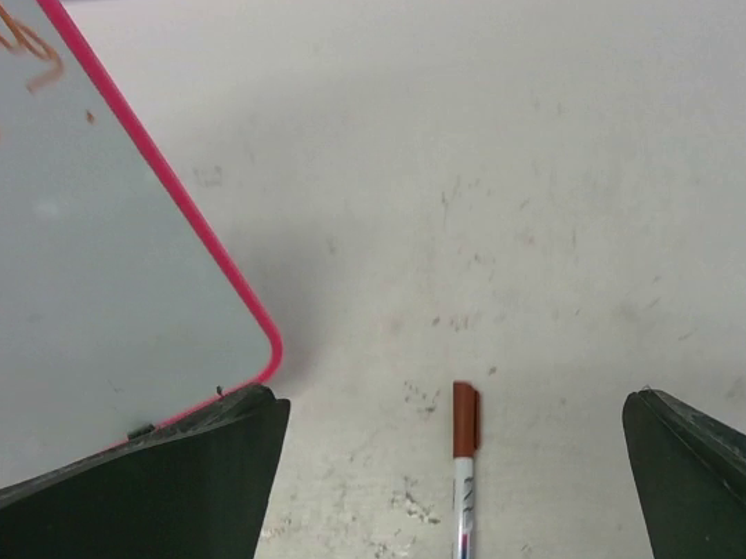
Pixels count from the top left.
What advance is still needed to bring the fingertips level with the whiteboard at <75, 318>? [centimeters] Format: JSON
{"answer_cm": 10.3}
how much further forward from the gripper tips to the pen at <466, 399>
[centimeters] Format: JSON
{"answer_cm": 10.0}
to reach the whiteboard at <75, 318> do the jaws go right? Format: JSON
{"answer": false}
